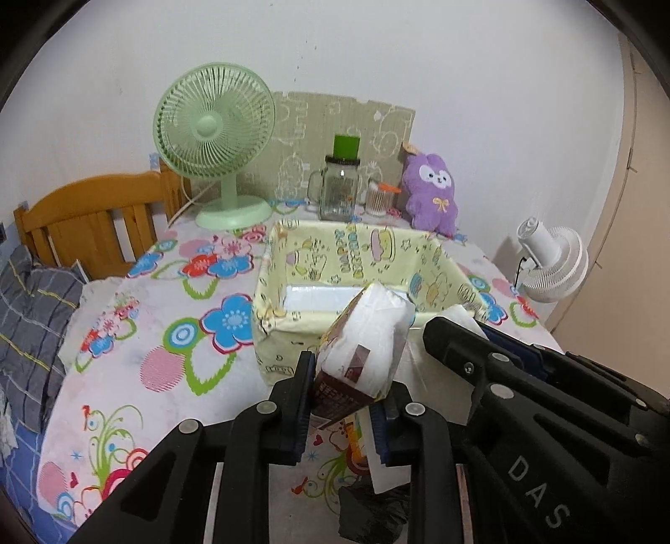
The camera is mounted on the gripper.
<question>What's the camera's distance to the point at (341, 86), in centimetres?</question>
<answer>46.1 cm</answer>
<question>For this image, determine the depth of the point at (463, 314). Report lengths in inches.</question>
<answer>4.7 in</answer>
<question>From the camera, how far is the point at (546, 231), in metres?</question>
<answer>0.583 m</answer>
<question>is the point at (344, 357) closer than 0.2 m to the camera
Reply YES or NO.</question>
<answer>YES</answer>
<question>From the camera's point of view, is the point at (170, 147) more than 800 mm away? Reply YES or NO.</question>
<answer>NO</answer>
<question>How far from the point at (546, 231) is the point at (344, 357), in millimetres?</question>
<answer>838 mm</answer>
